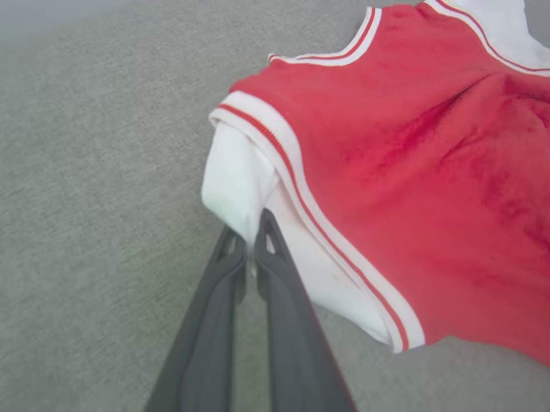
I need the actual distance from the surface at [484, 93] to the surface at [18, 221], not the on-screen one. -> 33.2 cm
At what distance from the camera does the surface at [463, 110] appear? -> 21.0 cm
How far is the surface at [532, 161] from me, looking through this camera? -> 20.1 cm
Which one is closer to the lens, the surface at [484, 93] or the surface at [18, 221], in this image? -> the surface at [18, 221]
The surface at [472, 266] or the surface at [377, 327], farther from camera? -> the surface at [472, 266]
Camera distance of the surface at [388, 364]? -> 15.9 cm
How far is the surface at [532, 161] to the surface at [388, 364]? -> 17.8 cm
What's the spatial distance between the surface at [472, 266] and the surface at [377, 327]? -> 8.2 cm
